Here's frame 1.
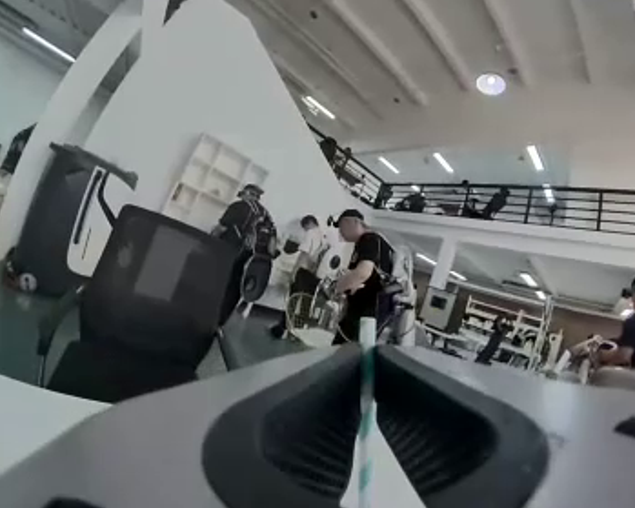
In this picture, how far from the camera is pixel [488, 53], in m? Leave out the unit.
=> 4.5
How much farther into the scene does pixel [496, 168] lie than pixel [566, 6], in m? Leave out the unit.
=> 5.0
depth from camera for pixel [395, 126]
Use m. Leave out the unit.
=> 8.1
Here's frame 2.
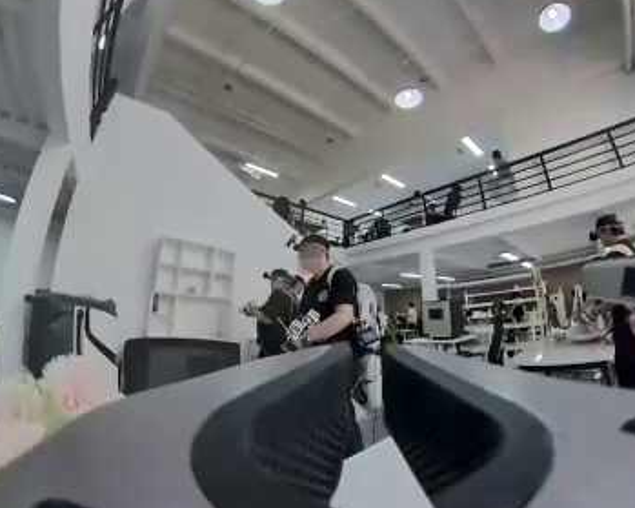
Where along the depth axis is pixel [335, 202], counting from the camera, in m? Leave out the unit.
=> 11.2
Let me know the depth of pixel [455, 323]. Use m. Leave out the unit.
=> 3.3
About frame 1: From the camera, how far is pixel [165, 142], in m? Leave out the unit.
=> 3.1
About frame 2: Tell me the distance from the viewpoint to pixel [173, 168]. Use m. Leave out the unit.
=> 3.7
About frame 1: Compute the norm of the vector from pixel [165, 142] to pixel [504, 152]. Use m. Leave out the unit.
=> 7.4
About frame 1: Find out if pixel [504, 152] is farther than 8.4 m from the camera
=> Nope.
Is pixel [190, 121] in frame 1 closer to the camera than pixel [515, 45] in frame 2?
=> Yep.
